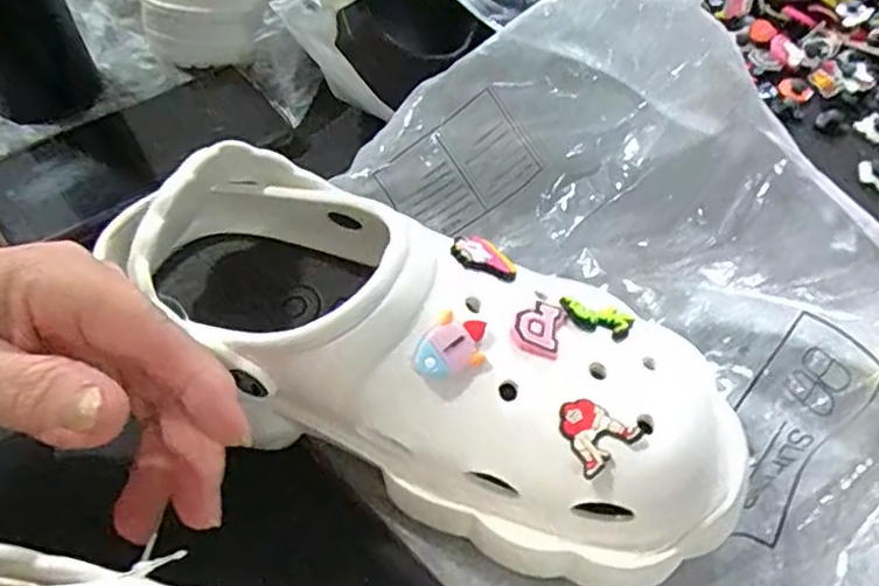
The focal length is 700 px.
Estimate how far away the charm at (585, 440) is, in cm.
23.7
